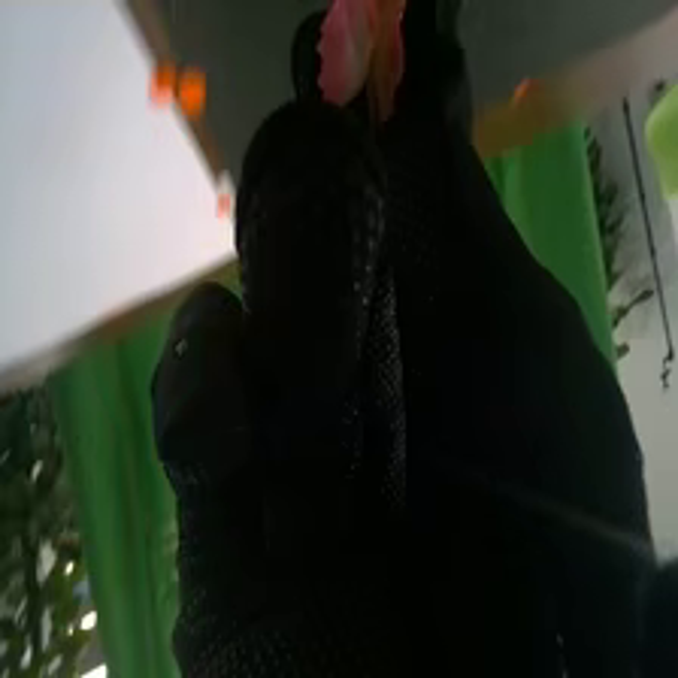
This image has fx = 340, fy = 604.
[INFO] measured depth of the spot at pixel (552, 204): 1302 mm
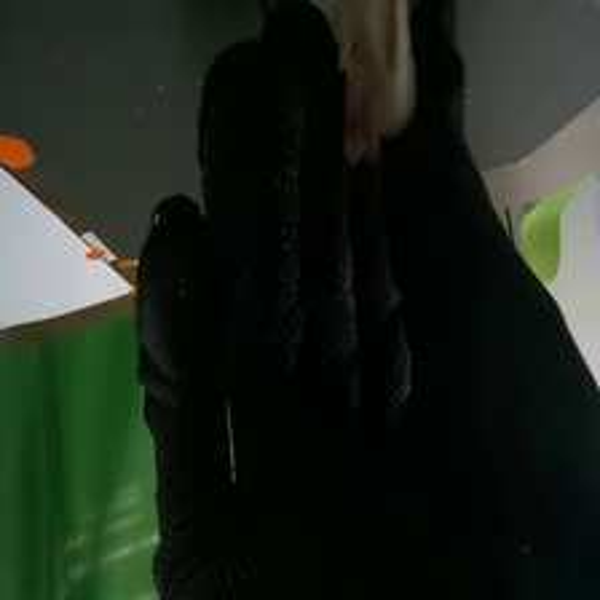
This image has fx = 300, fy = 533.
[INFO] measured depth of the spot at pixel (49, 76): 116 mm
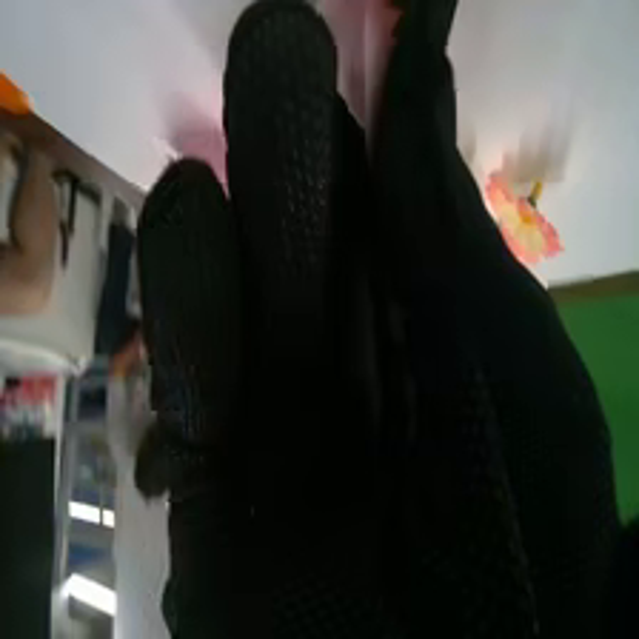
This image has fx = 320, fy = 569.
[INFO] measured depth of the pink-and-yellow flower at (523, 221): 163 mm
